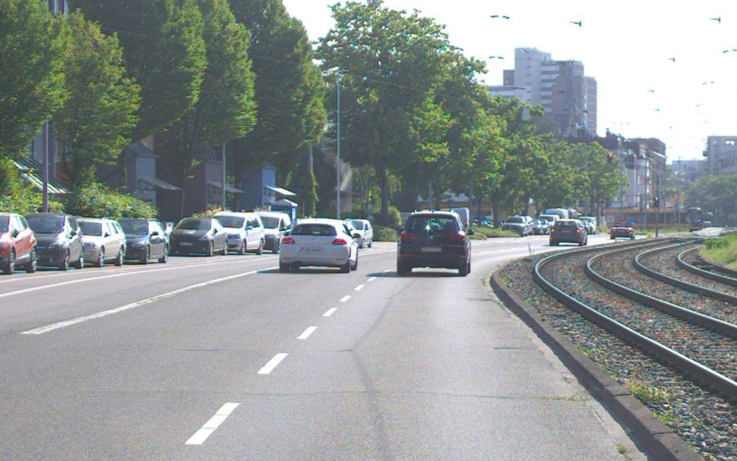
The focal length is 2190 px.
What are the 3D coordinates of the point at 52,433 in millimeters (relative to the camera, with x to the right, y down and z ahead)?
(-2217, 1414, 15439)

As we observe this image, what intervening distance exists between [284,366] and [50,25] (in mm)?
50141

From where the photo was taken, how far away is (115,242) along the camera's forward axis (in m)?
66.2

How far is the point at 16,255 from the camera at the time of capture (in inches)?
2171

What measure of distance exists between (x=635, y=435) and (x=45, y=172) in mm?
62653

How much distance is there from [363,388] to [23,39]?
172 feet

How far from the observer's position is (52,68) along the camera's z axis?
231 ft

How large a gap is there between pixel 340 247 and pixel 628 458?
4061 cm

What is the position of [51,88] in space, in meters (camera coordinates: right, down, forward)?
(-10.24, -4.57, 71.30)

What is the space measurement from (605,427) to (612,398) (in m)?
2.59

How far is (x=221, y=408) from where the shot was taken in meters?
17.3

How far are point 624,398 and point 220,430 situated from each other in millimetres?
3984

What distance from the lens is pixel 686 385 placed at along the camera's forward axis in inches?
818

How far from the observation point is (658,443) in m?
14.9

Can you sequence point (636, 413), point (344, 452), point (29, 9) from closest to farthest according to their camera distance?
point (344, 452), point (636, 413), point (29, 9)

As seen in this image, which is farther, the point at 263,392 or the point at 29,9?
the point at 29,9

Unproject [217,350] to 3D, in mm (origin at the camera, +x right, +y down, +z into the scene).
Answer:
(-1663, 1316, 24175)

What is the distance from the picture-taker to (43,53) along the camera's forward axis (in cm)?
7093

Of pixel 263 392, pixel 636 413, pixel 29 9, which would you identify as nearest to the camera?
pixel 636 413

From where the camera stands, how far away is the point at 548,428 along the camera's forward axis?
1607 cm

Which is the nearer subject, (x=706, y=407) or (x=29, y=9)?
(x=706, y=407)

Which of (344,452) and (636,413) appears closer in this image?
(344,452)

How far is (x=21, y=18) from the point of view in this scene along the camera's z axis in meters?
70.9
